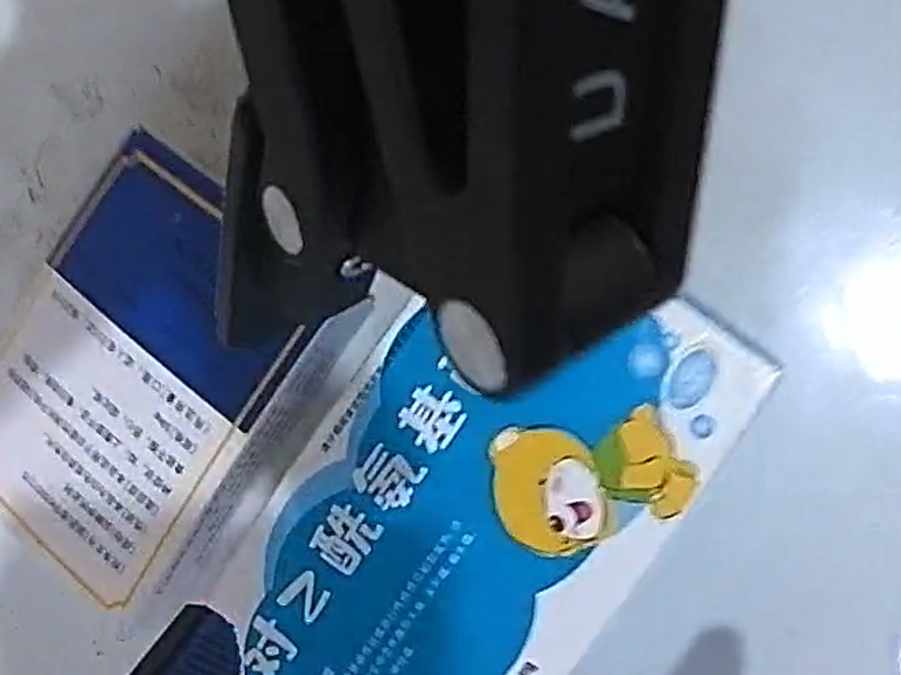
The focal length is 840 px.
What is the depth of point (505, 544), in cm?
16.5
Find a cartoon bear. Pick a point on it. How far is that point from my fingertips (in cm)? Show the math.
Where the fingertips would meet: at (567, 593), depth ~ 13.1 cm
Cartoon bear: at (543, 484), depth ~ 16.6 cm
Forward = object depth - fingertip depth = 16.6 - 13.1 = 3.5 cm
Right of the fingertips ~ -0.5 cm
Down from the fingertips ~ -1.3 cm
Total distance = sqrt(forward**2 + right**2 + down**2) = sqrt(3.5**2 + (-0.5)**2 + (-1.3)**2) = 3.8 cm
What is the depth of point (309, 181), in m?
0.08
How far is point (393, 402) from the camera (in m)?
0.17
